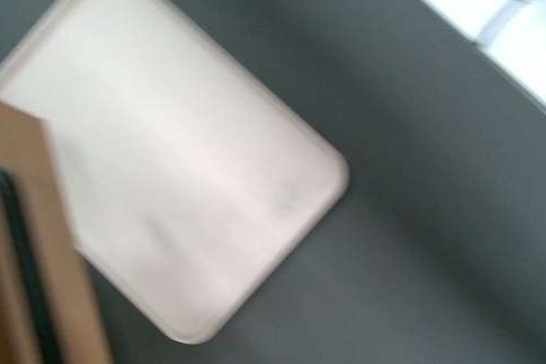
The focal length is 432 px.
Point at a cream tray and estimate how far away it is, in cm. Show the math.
Position in the image: (173, 173)
Opposite edges: (25, 36), (277, 267)
Span in pixels = √((277 − 25)² + (267 − 36)²) = 342 px
Actual span ≈ 39.7 cm
Distance = focal length × actual span ÷ span in pixels = 432 × 39.7 ÷ 342 = 50.1 cm
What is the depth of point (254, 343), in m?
0.47
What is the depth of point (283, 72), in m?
0.48
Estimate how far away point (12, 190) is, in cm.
27.4
